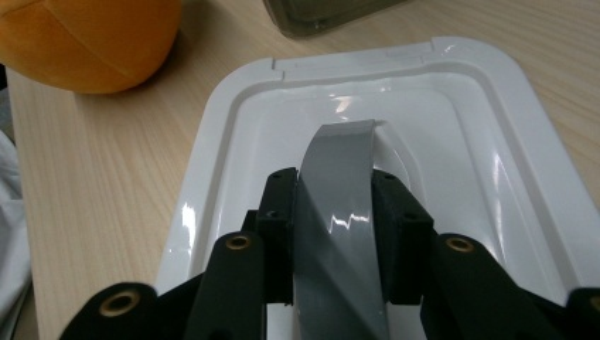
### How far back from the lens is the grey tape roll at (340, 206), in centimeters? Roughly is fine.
The grey tape roll at (340, 206) sits about 8 centimeters away.

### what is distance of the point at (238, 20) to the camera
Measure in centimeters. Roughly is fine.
Close to 24 centimeters.

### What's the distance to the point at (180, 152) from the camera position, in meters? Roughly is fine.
The point at (180, 152) sits about 0.18 meters away.

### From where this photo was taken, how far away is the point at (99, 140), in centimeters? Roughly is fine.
Roughly 21 centimeters.

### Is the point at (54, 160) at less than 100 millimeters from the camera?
no

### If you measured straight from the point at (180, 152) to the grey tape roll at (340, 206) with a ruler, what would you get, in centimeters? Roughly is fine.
Around 14 centimeters.

